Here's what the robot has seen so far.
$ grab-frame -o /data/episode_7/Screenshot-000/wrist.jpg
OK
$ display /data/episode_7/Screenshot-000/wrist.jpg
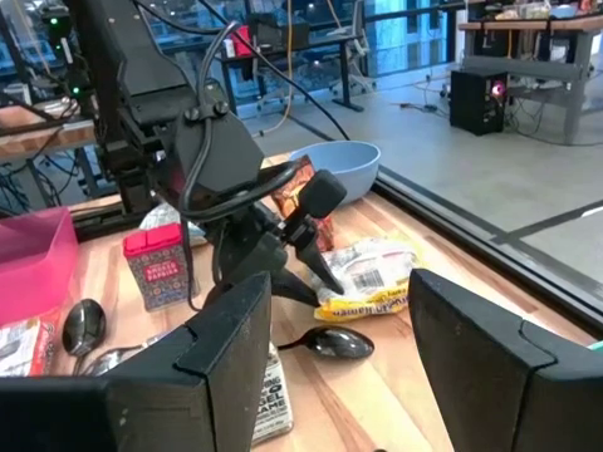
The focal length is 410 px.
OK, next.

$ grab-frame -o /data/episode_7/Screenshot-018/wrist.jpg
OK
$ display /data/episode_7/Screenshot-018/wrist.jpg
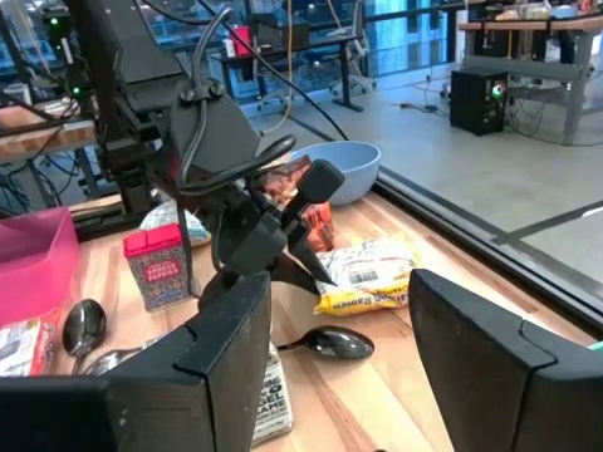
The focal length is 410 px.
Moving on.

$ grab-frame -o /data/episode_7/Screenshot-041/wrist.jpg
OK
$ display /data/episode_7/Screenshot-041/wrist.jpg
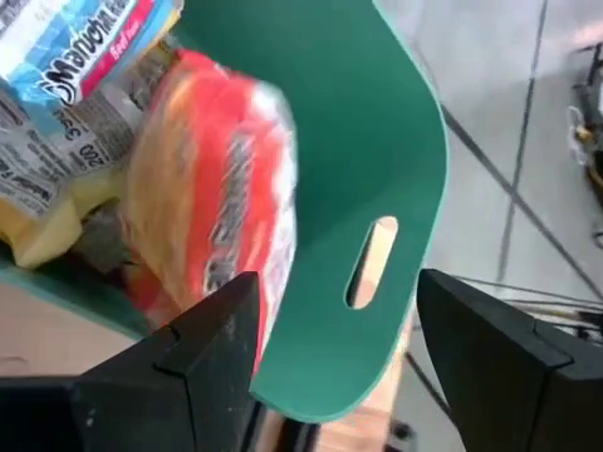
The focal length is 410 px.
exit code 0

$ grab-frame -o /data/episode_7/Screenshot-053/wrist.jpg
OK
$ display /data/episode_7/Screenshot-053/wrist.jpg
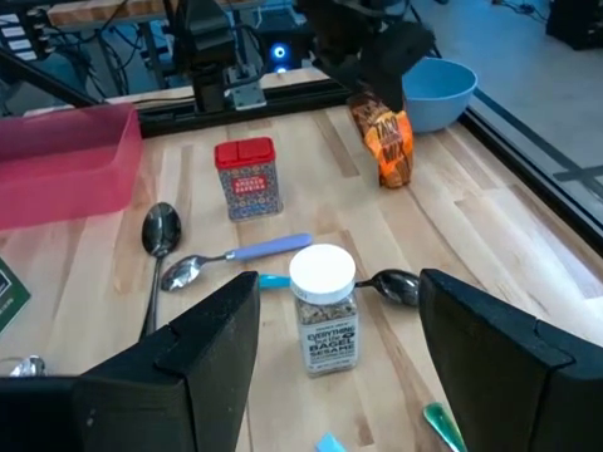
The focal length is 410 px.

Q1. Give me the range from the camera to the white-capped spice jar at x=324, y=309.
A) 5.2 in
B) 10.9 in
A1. B

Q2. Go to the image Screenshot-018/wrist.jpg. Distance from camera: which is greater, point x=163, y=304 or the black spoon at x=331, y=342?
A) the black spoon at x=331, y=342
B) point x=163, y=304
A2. B

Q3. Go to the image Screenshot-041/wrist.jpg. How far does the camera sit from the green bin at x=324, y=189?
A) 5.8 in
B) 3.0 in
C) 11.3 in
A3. C

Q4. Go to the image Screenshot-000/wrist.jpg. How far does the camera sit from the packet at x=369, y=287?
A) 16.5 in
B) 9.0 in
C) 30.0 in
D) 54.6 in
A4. A

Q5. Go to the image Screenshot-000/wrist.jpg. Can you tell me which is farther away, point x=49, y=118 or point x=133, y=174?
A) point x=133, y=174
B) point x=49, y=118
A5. B

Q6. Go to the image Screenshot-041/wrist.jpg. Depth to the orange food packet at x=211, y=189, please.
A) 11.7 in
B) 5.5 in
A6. B

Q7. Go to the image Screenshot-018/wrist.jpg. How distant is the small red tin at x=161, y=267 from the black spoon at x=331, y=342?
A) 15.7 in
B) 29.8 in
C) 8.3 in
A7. C

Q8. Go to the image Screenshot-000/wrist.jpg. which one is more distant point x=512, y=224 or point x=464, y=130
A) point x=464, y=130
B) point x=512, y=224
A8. A

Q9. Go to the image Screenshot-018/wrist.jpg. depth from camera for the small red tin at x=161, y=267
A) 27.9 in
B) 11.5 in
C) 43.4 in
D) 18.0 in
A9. D

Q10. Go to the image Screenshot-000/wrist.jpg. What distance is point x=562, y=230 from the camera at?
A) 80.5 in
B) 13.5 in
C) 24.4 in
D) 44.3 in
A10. A

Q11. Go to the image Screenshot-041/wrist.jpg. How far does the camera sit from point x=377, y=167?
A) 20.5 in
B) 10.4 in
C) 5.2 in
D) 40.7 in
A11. B

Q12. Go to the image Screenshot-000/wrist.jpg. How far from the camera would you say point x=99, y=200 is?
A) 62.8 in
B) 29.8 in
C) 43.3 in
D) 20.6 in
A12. B

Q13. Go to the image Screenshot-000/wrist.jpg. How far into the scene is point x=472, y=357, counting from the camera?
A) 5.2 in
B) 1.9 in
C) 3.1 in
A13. C

